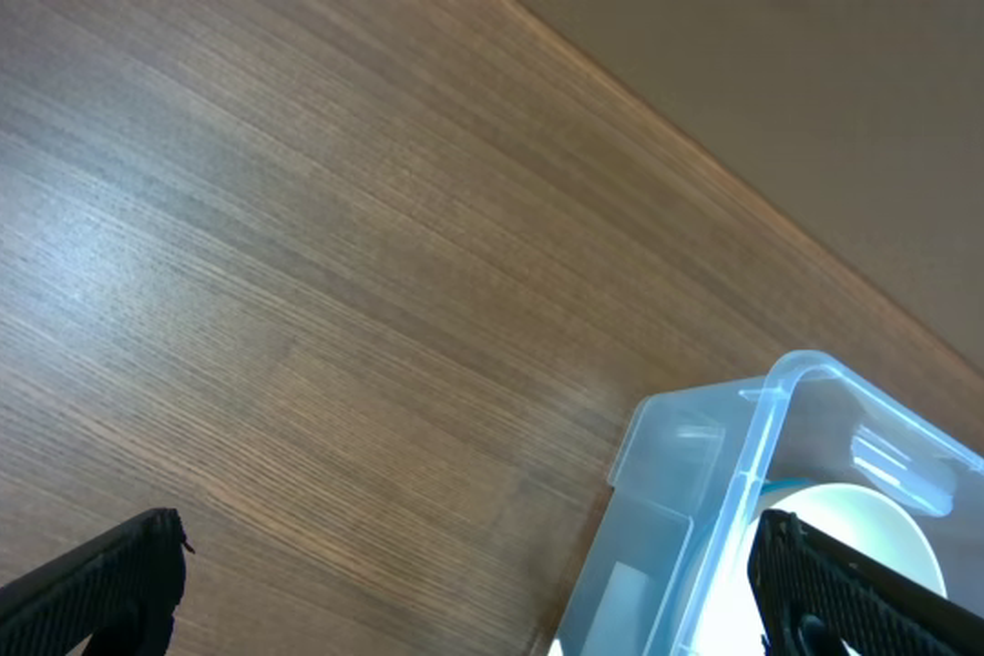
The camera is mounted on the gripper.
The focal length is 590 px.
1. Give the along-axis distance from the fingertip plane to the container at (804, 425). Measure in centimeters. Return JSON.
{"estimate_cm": 20.9}
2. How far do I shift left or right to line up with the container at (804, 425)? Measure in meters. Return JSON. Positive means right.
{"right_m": 0.191}
